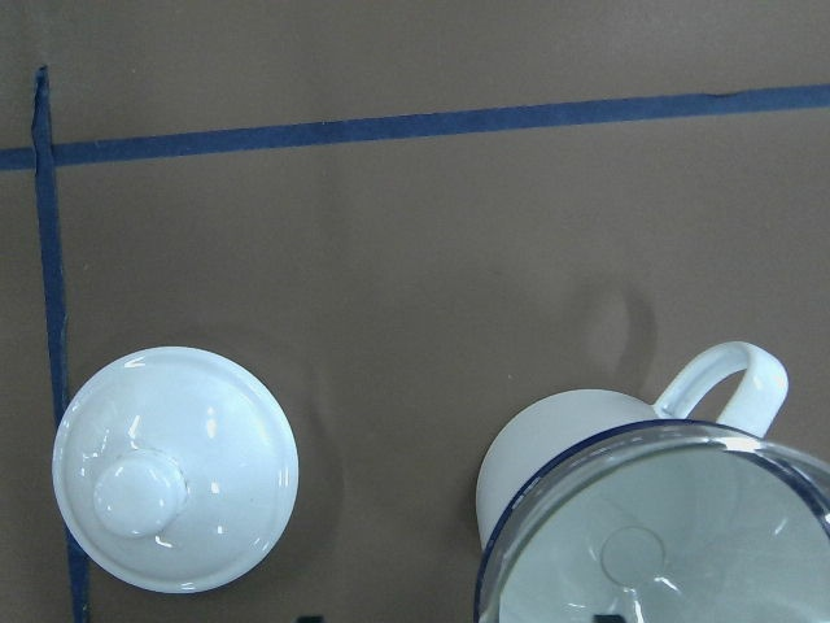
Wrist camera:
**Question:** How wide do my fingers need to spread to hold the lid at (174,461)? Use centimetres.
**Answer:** 10.1 centimetres

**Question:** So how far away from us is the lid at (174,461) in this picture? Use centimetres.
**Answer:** 23.6 centimetres

